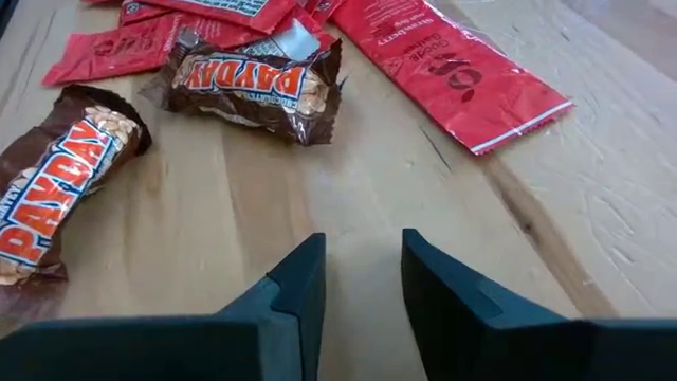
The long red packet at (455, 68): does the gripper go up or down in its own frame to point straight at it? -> up
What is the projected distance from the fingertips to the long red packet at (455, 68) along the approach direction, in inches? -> 2.4
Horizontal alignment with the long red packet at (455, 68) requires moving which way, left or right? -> right
